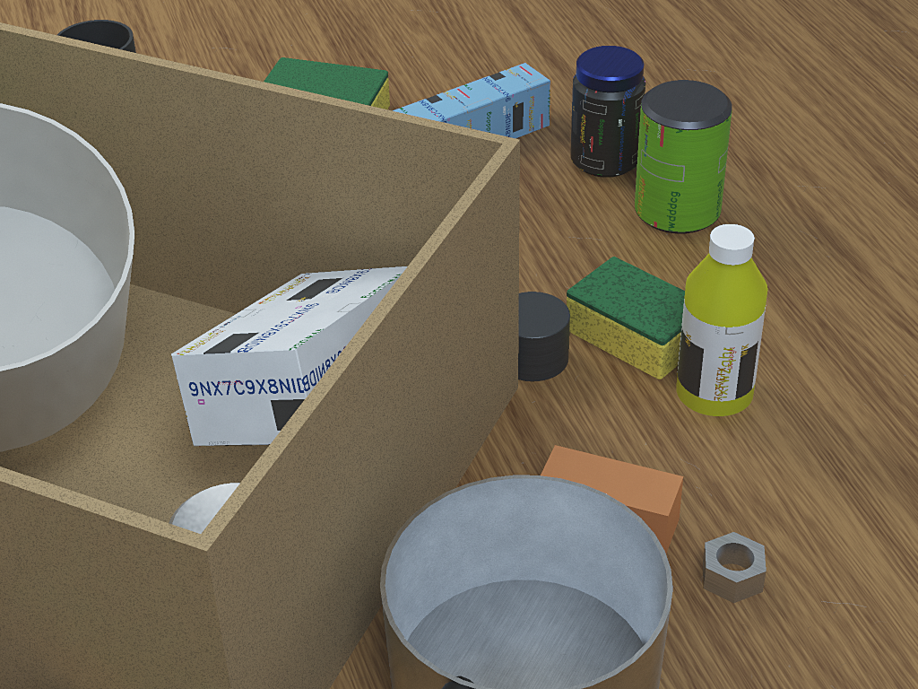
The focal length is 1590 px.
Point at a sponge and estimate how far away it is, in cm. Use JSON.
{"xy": [628, 316], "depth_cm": 119.3}
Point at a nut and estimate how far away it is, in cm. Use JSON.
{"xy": [738, 555], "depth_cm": 104.8}
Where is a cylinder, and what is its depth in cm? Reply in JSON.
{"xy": [542, 336], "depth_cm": 117.1}
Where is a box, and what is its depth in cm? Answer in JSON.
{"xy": [273, 354], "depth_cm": 97.7}
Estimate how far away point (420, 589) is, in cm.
100.0
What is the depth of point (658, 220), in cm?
133.3
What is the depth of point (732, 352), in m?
1.13
